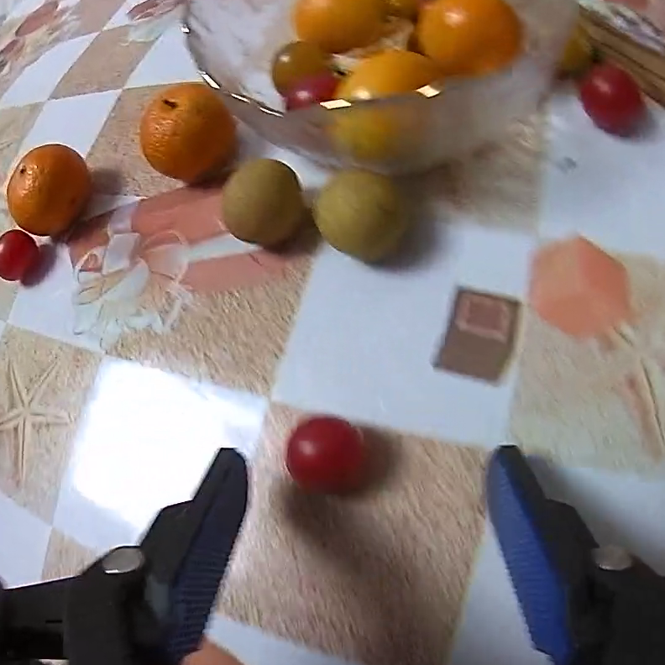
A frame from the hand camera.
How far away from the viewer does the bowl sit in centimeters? About 16.2 cm.
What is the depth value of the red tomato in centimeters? Close to 11.9 cm.
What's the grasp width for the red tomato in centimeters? It measures about 2.1 cm.
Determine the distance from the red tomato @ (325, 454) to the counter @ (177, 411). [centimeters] About 5.7 cm.
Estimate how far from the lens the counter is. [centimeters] About 15.0 cm from the camera.
